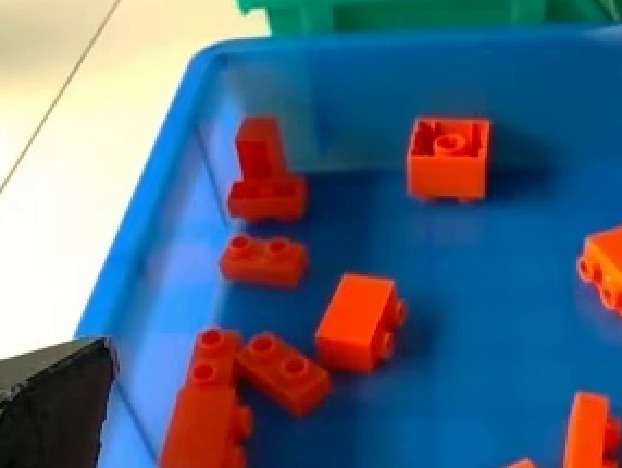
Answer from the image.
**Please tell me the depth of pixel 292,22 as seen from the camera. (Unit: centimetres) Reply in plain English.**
Along the camera's viewing axis, pixel 292,22 is 35.7 cm out.

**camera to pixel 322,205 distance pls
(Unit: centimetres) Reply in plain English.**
Along the camera's viewing axis, pixel 322,205 is 34.4 cm out.

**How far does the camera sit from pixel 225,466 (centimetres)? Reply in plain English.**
The depth of pixel 225,466 is 23.8 cm.

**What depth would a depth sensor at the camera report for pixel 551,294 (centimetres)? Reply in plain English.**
The depth of pixel 551,294 is 28.9 cm.

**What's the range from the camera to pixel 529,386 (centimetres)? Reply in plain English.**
The depth at pixel 529,386 is 26.0 cm.

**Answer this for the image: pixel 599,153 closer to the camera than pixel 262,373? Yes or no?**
no

